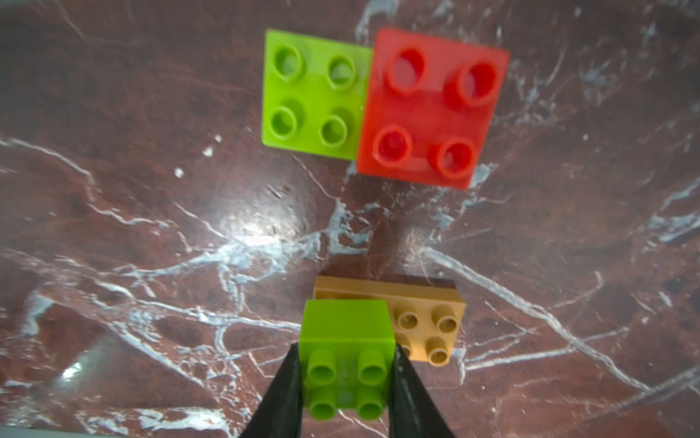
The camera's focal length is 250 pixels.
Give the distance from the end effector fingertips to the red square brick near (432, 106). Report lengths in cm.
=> 8.6
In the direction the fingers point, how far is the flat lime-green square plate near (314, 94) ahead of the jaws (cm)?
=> 2.2
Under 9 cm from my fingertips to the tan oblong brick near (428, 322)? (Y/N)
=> Y
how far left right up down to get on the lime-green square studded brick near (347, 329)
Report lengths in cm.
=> 0.1 to the right and 1.6 up
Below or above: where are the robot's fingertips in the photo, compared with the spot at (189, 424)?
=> above
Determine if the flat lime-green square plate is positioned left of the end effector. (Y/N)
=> Y
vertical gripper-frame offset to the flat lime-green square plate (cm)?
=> 8.5 up
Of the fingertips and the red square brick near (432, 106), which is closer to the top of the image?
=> the red square brick near (432, 106)
